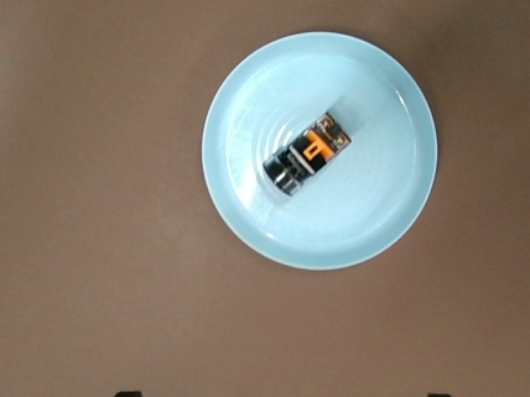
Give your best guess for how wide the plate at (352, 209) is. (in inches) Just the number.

7.3

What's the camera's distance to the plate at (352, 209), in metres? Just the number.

0.401

